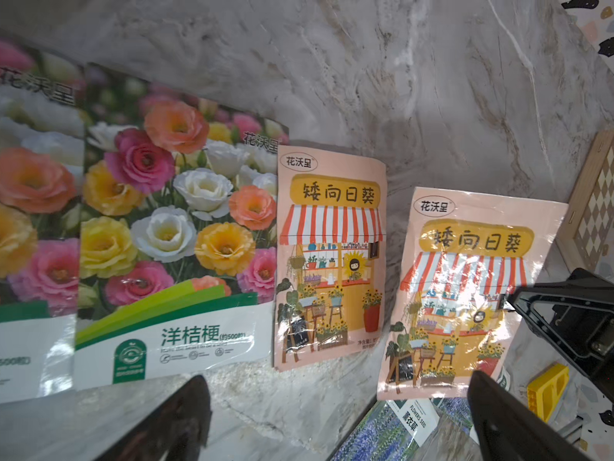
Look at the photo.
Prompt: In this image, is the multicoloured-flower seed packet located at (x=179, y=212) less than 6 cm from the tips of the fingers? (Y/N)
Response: N

